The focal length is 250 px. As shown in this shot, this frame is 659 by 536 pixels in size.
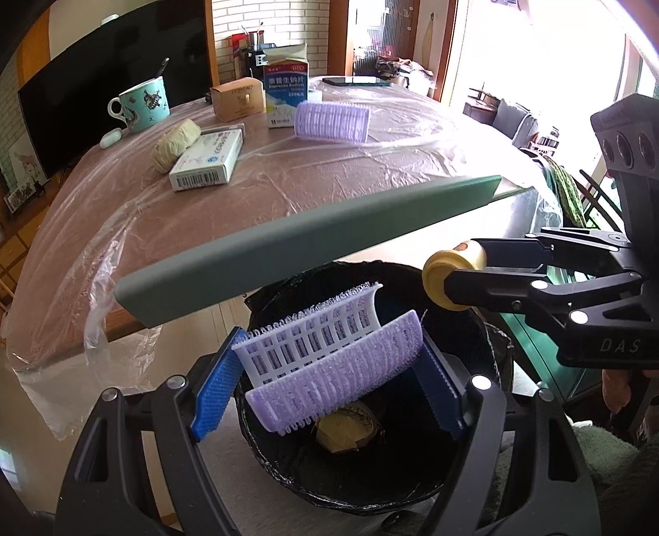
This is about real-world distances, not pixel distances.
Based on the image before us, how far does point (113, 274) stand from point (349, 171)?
0.615 ft

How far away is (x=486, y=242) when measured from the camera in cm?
13.6

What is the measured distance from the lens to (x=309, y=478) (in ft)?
0.507

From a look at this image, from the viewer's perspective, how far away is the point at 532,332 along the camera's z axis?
72.6 cm

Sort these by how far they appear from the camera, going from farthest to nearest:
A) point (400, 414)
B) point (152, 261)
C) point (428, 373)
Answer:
point (400, 414), point (152, 261), point (428, 373)

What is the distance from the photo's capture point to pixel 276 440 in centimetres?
18.4

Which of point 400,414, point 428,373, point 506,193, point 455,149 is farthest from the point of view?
point 400,414

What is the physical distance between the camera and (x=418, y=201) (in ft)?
0.486

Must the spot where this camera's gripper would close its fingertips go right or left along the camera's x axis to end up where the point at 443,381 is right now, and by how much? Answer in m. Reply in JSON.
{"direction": "right", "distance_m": 0.041}

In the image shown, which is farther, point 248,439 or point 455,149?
point 455,149

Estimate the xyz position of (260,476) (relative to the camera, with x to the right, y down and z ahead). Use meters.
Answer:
(-0.077, 0.241, 0.213)

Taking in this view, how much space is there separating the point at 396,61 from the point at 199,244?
69.22 inches

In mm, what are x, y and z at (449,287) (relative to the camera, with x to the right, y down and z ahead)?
(60, 9, 115)

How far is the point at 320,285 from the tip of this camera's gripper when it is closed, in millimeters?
120

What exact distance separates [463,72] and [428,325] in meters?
1.902

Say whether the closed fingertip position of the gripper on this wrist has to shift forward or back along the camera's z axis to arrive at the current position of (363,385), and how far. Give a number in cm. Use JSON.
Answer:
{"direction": "back", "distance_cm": 4.8}

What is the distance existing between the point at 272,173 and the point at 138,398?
0.174 m

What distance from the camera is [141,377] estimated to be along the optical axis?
0.355 meters

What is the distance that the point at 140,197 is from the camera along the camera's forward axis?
0.553 feet

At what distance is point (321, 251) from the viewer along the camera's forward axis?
0.462ft

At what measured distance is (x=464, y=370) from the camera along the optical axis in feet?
0.255

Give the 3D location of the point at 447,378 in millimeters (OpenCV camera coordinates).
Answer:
(42, 38, 75)

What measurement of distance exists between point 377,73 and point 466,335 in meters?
1.803

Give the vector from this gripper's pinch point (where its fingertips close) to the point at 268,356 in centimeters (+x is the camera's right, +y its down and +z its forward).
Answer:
(-2.4, 0.1, -3.2)

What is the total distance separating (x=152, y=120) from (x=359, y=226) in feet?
1.323

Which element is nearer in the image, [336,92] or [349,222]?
[349,222]
